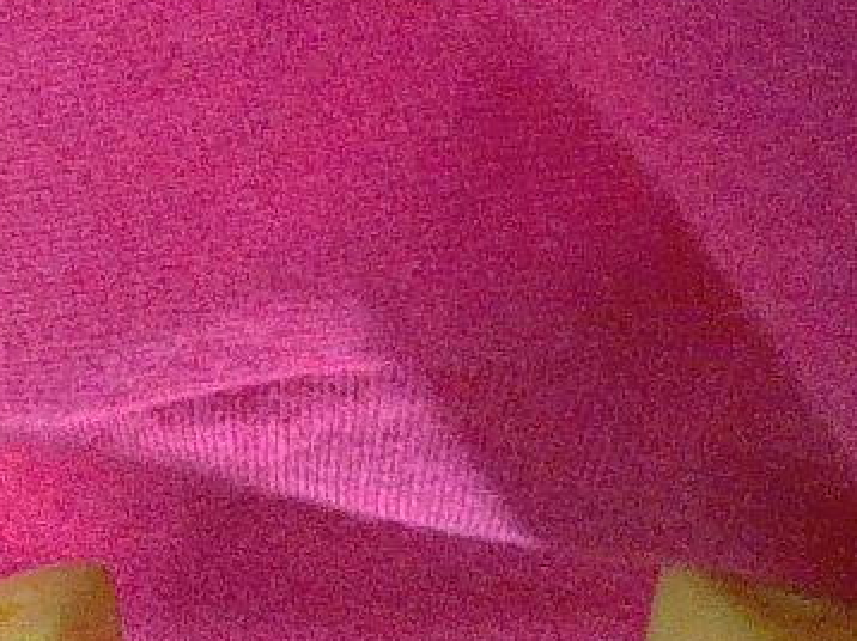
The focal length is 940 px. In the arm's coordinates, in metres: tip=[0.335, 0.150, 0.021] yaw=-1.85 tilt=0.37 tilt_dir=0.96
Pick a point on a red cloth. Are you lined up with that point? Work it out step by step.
Red cloth: at (379, 166)
Where the gripper would land: (415, 554)
Offset right in the picture ≈ -0.003 m
Offset up in the picture ≈ 0.043 m
Picture right, in the arm's axes = (cos(yaw), sin(yaw)) = (cos(-1.85), sin(-1.85)) = (-0.276, -0.961)
Picture up, in the arm's axes = (-sin(yaw), cos(yaw)) = (0.961, -0.276)
Move = offset right × picture right + offset up × picture up = -0.003 × (-0.276, -0.961) + 0.043 × (0.961, -0.276) = (0.042, -0.009) m
Target = tip + move = (0.335, 0.150) + (0.042, -0.009) = (0.377, 0.141) m
Distance to move = √(0.042² + (-0.009)²) = 0.043 m
Lined up (within 0.02 m)? 0.043 ≥ 0.02, so no
